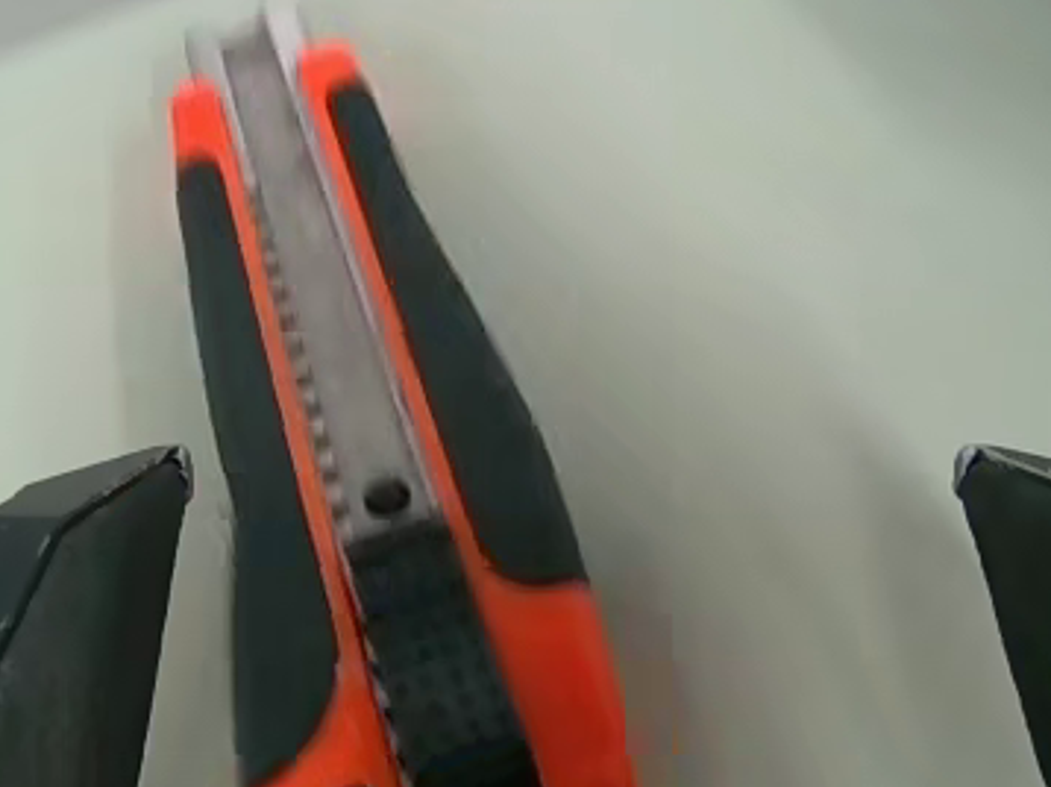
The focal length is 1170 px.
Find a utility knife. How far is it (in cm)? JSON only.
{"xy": [383, 603], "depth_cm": 11.4}
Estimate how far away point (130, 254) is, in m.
0.17
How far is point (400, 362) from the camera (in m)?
0.13
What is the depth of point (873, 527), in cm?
13.1
